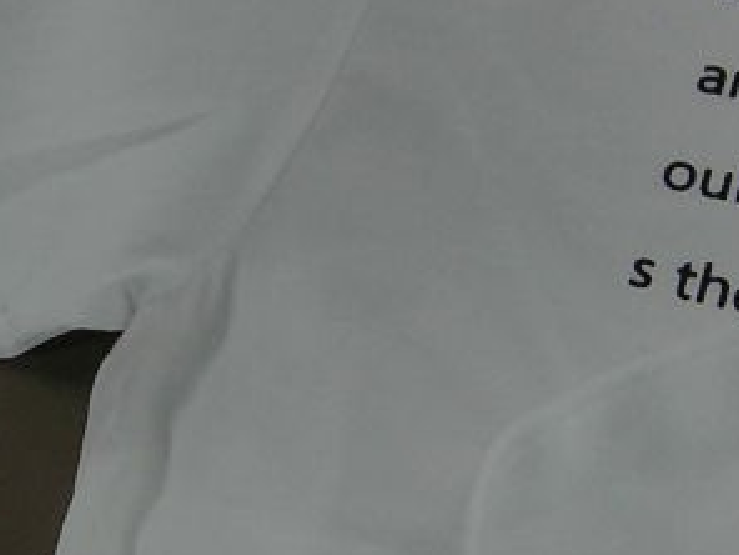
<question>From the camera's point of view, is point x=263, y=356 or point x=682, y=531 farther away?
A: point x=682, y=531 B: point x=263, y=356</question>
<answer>B</answer>
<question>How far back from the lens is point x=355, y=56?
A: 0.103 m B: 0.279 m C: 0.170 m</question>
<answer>B</answer>
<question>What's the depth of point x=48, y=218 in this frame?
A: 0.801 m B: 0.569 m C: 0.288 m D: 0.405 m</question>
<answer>C</answer>
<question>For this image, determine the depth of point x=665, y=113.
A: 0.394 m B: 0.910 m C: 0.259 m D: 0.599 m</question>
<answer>C</answer>
